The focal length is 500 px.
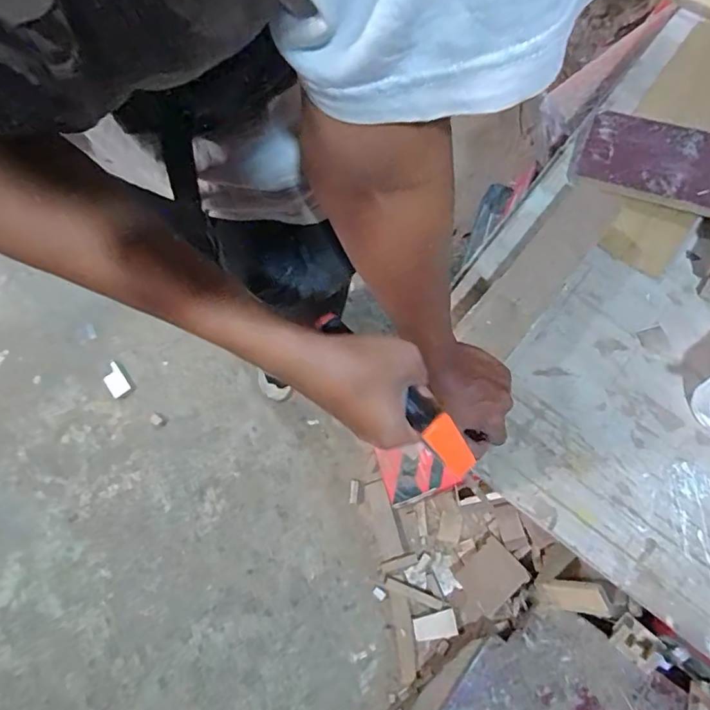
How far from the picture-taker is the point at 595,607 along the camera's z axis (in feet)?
2.969

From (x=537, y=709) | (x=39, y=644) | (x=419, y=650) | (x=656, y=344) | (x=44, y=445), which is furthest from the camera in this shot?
(x=44, y=445)

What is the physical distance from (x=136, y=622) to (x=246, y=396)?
0.583 m

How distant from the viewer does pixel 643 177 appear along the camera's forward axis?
597 mm

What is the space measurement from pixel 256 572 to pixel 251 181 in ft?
3.301

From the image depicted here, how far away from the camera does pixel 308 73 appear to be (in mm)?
202

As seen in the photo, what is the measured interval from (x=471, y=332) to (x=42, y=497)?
1.249 metres

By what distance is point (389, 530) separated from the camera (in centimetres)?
118.0

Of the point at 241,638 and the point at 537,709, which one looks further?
the point at 241,638

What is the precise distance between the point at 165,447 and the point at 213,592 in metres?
0.379

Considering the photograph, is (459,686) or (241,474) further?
(241,474)

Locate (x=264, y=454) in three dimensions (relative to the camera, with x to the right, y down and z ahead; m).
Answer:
(-0.227, 0.256, 1.281)

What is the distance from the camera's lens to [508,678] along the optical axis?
3.169 feet

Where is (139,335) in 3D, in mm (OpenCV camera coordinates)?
(-577, -49, 1397)

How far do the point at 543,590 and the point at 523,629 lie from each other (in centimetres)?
9.1

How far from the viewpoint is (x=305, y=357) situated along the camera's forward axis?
319mm

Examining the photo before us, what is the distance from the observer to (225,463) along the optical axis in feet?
4.206

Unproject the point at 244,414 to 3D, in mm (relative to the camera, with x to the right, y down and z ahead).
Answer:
(-283, 157, 1323)

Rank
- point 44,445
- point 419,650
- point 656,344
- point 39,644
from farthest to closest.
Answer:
point 44,445
point 39,644
point 419,650
point 656,344

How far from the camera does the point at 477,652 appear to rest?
1.005 meters

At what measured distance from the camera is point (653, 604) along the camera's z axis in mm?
485

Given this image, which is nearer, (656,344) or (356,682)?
(656,344)

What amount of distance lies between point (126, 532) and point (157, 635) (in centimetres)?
25.3
